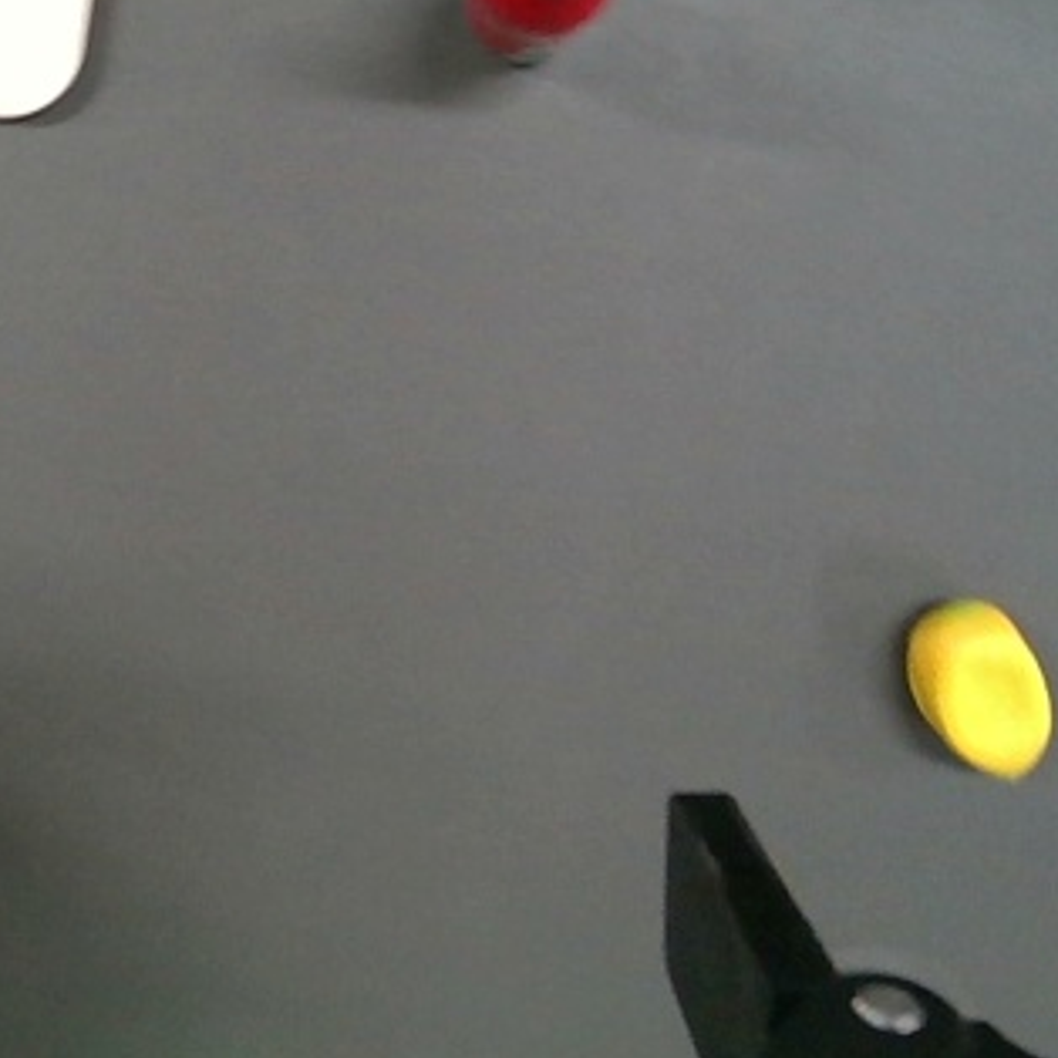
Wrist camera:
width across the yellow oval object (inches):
2.1
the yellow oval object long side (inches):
3.3
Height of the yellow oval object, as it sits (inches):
1.7
